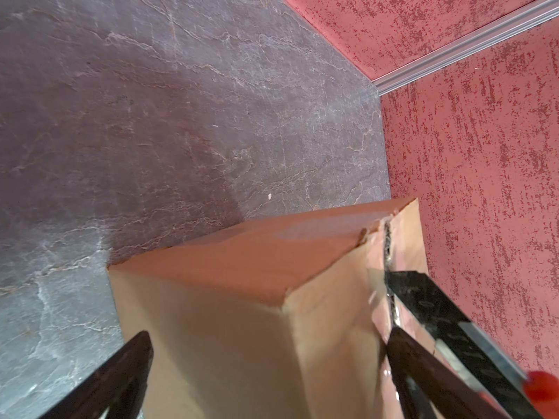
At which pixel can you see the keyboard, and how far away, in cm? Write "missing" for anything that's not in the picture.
missing
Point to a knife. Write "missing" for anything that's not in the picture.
(426, 308)
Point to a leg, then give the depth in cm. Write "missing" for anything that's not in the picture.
missing
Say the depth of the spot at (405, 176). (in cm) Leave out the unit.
65.7
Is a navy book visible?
No
